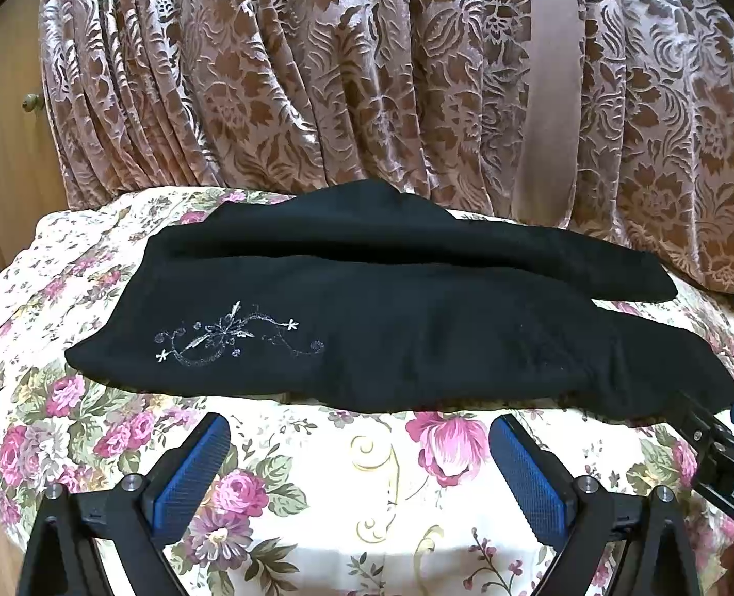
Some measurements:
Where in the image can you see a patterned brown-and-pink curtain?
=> (361, 77)
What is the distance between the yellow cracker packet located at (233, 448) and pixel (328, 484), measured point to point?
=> I don't see the yellow cracker packet anywhere in the frame.
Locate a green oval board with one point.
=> I don't see any green oval board in this image.
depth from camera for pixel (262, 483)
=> The range from the camera to pixel (262, 483) is 6.2 inches.
